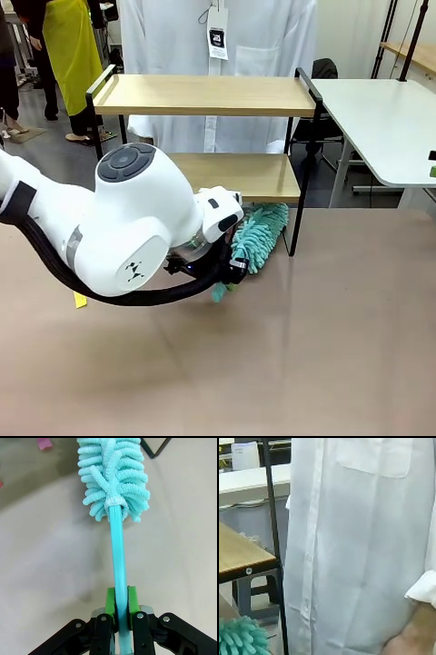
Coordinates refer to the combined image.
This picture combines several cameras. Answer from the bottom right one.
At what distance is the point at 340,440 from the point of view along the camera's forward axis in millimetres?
572

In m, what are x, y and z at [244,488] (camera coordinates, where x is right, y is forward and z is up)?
(-0.400, 1.905, 0.289)

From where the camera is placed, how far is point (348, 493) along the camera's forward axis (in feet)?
1.906

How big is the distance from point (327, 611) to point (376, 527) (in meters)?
0.175

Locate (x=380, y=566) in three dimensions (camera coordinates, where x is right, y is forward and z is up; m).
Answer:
(0.080, 0.587, -0.029)

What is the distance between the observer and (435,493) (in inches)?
21.10

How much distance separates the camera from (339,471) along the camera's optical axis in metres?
0.585

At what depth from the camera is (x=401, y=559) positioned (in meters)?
0.576

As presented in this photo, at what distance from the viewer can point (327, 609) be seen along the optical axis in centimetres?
65.3

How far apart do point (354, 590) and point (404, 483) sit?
0.187m

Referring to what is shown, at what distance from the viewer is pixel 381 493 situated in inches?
21.71

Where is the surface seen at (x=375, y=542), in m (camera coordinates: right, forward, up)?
(0.070, 0.579, 0.006)

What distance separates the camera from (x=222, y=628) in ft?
1.583

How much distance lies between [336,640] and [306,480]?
0.882ft

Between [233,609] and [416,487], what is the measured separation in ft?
1.239

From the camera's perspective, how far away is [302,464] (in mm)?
643
